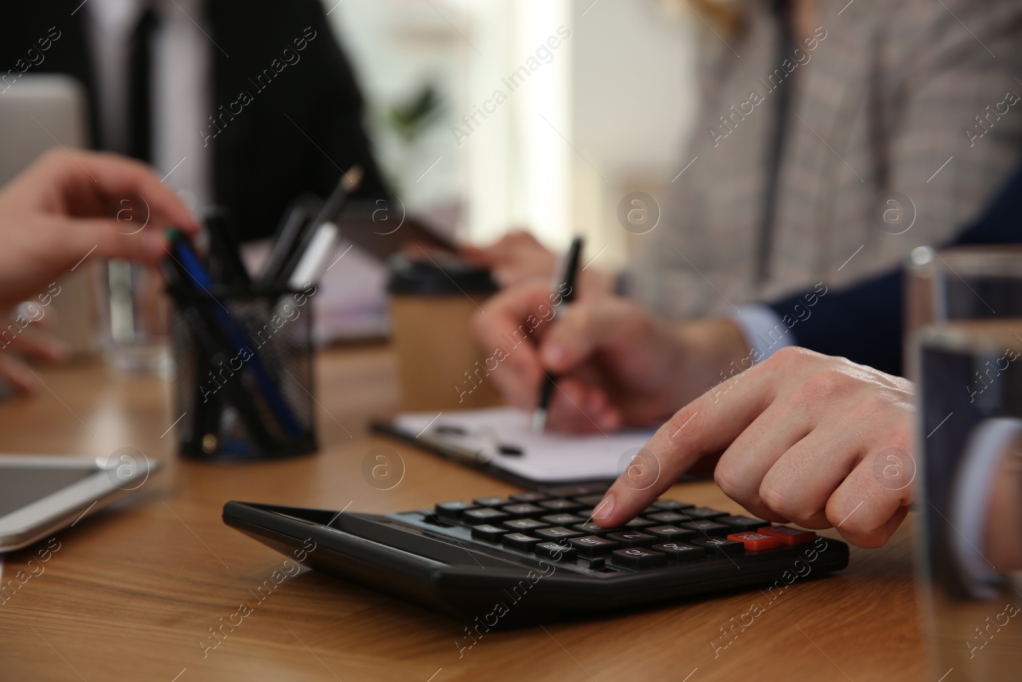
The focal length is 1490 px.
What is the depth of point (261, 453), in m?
0.76
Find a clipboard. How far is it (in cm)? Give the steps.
Location: (515, 446)
Endpoints: (370, 426), (628, 462)
Span in pixels = √((628 − 370)² + (462 − 426)²) = 260 px
Real span ≈ 13.3 cm
Depth = focal length × real span / span in pixels = 1490 × 13.3 / 260 = 76.2 cm
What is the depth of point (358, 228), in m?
0.98
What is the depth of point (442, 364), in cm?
89.9
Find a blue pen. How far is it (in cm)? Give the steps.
Location: (235, 337)
Endpoints: (170, 230), (296, 436)
Span in pixels = √((296 − 170)² + (436 − 230)²) = 241 px
Real span ≈ 12.5 cm
Depth = focal length × real span / span in pixels = 1490 × 12.5 / 241 = 77.3 cm
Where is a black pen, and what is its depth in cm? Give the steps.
Location: (565, 298)
Endpoints: (536, 431), (575, 237)
Span in pixels = √((575 − 536)² + (431 − 237)²) = 198 px
Real span ≈ 11.2 cm
Depth = focal length × real span / span in pixels = 1490 × 11.2 / 198 = 84.3 cm
